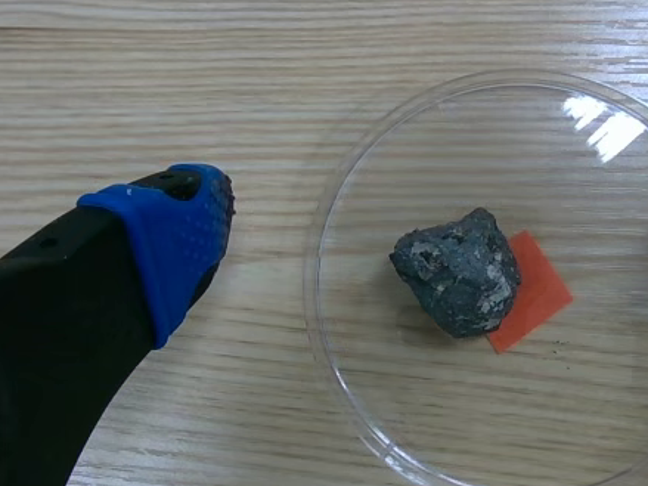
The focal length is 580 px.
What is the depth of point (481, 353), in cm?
13.0
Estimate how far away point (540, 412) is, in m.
0.127
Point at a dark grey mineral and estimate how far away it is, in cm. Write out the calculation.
Location: (459, 269)
Edge pixels: (436, 226), (489, 332)
Apparent size = sqrt((489 - 436)^2 + (332 - 226)^2) = 119 px
Actual size ≈ 2.4 cm
Depth = focal length * actual size / apparent size = 580 * 2.4 / 119 = 11.7 cm
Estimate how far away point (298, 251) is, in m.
0.137
